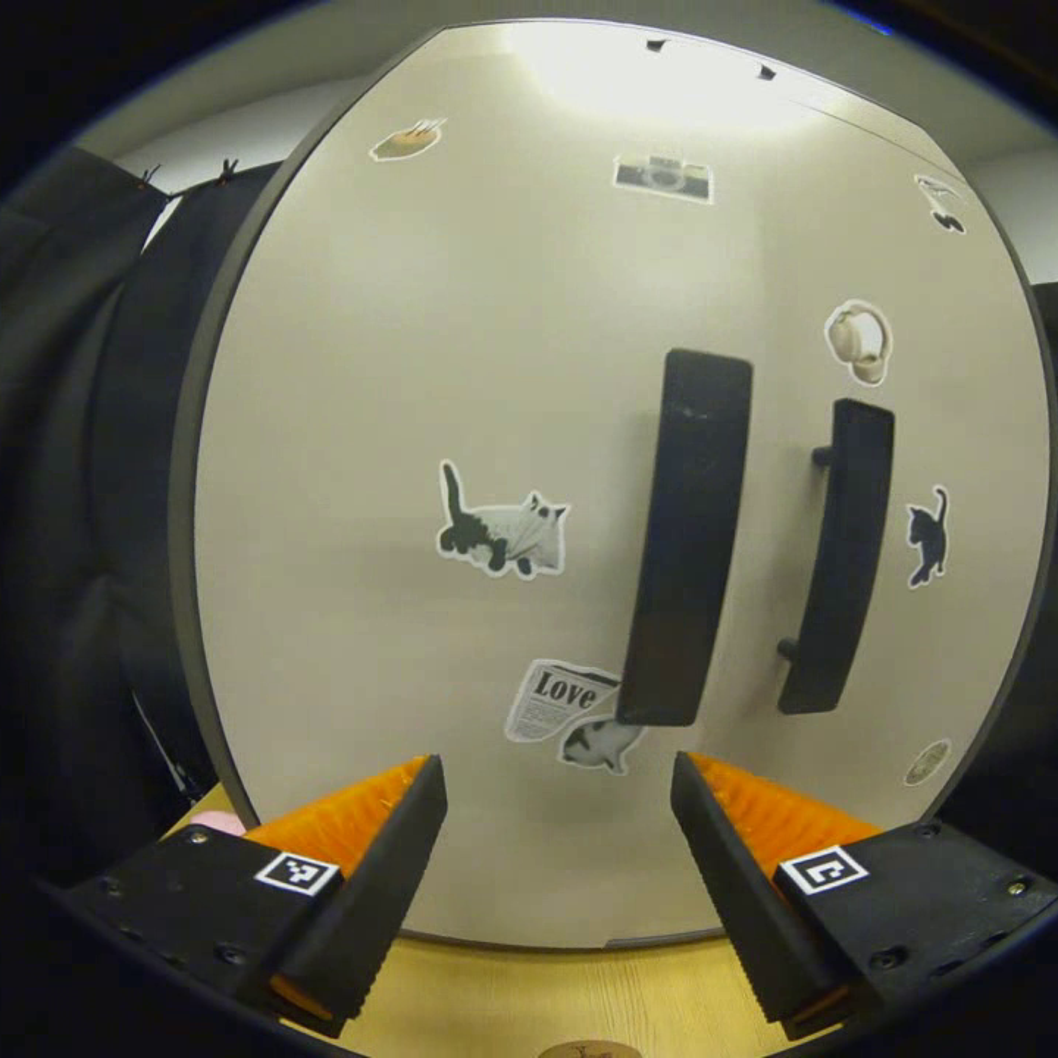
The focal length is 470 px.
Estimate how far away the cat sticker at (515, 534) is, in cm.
18.4
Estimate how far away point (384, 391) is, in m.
0.166
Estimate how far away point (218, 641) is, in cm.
17.7
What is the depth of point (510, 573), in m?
0.181
